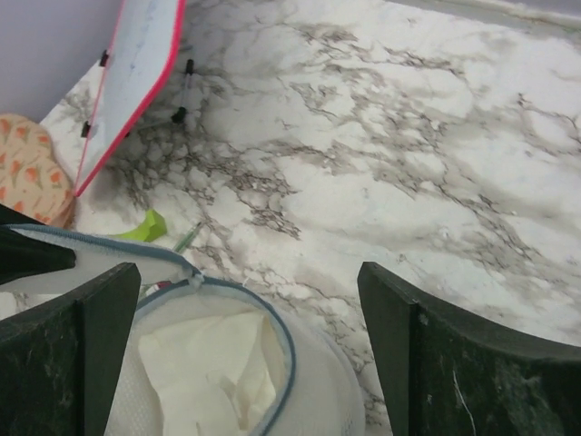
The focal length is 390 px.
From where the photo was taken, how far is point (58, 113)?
0.657m

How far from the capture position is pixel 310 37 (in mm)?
539

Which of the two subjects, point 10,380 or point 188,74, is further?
point 188,74

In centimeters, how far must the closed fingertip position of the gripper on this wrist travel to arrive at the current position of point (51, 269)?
12.0

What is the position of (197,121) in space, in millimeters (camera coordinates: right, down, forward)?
(-129, -134, 537)

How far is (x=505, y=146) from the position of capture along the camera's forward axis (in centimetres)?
38.7

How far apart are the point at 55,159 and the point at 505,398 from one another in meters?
0.679

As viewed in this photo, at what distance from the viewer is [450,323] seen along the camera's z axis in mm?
88

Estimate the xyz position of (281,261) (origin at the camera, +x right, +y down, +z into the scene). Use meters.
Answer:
(-0.010, 0.044, 0.407)

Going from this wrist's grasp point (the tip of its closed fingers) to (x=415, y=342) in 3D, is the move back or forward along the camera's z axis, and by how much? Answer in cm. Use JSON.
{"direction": "back", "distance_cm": 5.1}

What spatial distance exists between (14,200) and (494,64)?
0.651 m

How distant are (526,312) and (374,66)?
31.5 centimetres

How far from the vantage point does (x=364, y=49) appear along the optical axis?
19.61 inches

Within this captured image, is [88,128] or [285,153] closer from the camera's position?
[285,153]

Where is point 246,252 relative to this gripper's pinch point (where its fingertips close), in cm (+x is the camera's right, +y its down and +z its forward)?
(-3.1, 1.8, 27.6)

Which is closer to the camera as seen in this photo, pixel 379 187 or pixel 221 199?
pixel 379 187

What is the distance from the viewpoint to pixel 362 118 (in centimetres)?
45.2

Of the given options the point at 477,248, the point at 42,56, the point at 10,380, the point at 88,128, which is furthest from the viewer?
the point at 42,56

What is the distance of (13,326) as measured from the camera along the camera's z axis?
8.2cm

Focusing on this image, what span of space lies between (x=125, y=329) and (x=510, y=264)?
1.049 ft

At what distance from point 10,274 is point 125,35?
1.487 feet

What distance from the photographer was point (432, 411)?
8.8 centimetres

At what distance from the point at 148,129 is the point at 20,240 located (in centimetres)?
41.4

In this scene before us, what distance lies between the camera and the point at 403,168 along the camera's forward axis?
0.410 meters

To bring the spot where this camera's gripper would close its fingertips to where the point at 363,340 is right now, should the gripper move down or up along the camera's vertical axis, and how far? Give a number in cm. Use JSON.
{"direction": "down", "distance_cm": 8.8}

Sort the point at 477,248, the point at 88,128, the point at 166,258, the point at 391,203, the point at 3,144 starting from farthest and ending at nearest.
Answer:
the point at 3,144, the point at 88,128, the point at 391,203, the point at 477,248, the point at 166,258

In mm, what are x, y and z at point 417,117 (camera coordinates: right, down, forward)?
(135, -108, 431)
